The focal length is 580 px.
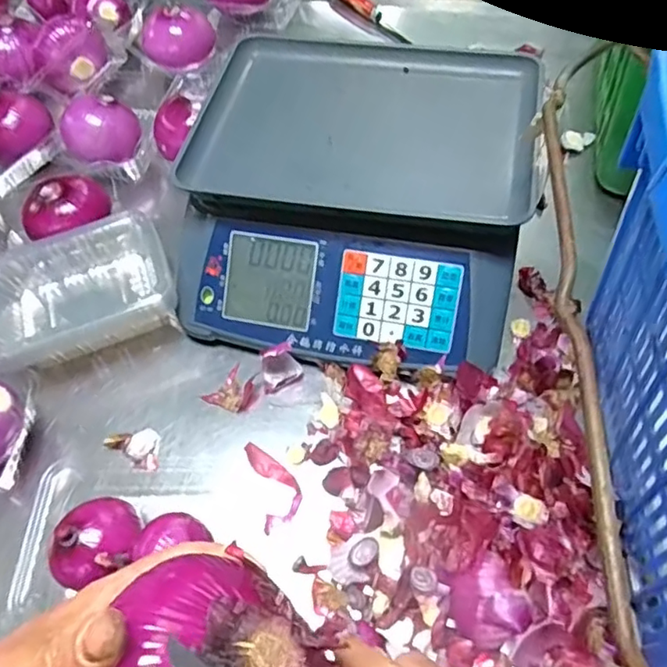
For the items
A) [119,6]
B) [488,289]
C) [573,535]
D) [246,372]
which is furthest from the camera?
[119,6]

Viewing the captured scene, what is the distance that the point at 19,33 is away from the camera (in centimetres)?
78.4

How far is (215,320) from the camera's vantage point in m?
0.583

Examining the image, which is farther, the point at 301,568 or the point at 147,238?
the point at 147,238

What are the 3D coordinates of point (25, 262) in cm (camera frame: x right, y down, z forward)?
(-33.9, -7.9, 64.1)

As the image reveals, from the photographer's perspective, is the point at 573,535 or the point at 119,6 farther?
the point at 119,6

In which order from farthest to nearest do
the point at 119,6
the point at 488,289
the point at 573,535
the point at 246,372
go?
the point at 119,6 → the point at 246,372 → the point at 488,289 → the point at 573,535

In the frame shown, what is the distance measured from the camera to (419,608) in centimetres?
44.3

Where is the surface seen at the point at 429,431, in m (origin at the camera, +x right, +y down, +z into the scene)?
(0.086, 0.087, 0.518)

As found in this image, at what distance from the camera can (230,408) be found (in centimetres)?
55.8

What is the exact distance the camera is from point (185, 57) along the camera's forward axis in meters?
0.801

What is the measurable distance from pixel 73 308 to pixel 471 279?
1.409 feet

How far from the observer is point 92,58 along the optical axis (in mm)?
773

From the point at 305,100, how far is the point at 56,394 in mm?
403

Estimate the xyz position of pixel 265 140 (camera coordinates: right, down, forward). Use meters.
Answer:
(-0.069, -0.195, 0.590)

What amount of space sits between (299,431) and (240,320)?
0.415 feet

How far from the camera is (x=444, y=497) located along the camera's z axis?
18.93 inches

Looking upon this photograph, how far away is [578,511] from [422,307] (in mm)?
212

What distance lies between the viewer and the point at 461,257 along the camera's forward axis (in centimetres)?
52.3

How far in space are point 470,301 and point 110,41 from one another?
2.100ft

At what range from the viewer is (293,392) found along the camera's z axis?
1.857 feet

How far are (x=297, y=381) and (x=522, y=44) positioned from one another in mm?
592

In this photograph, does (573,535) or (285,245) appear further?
(285,245)
